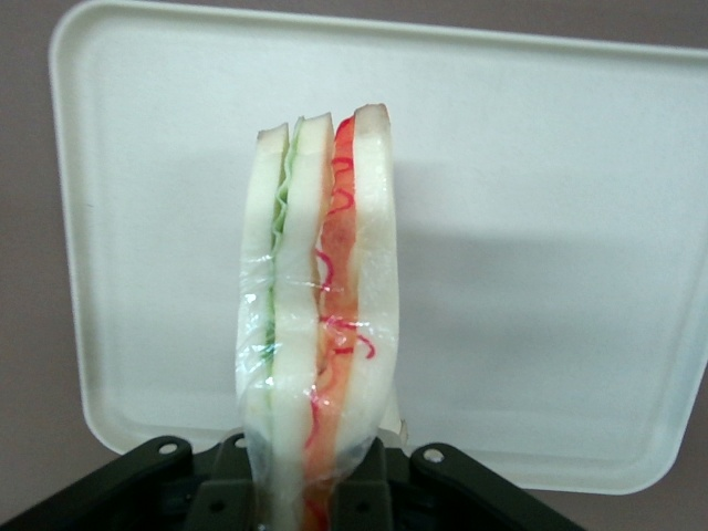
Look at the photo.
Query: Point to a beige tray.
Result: <531, 254>
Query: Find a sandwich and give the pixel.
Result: <321, 299>
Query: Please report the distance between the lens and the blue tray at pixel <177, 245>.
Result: This image doesn't seem to have a blue tray in it.
